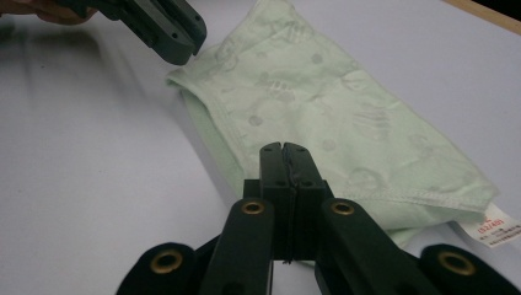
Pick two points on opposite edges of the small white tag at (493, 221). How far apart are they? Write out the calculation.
Real size: about 1.7 cm
Edge pixels: (480, 241), (502, 210)
Apparent size = sqrt((502 - 480)^2 + (241 - 210)^2) = 38 px
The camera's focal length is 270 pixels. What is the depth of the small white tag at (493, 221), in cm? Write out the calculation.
Distance from the camera = focal length * real size / apparent size = 270 * 1.7 / 38 = 12.1 cm
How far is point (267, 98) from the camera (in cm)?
18.4
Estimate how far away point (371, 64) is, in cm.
23.3
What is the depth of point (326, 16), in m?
0.286
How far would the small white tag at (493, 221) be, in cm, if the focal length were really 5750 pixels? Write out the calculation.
Distance from the camera = focal length * real size / apparent size = 5750 * 1.7 / 38 = 257.2 cm
